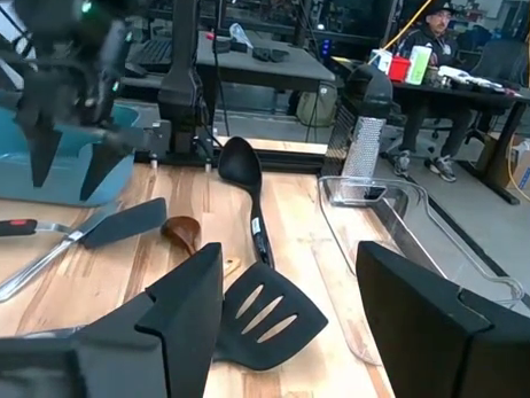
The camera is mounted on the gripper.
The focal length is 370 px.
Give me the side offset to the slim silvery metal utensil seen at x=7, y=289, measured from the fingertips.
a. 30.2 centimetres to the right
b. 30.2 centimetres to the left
b
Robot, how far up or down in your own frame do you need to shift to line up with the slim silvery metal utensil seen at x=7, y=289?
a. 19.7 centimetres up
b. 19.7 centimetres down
b
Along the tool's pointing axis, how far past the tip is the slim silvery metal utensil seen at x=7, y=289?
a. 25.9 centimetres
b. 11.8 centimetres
a
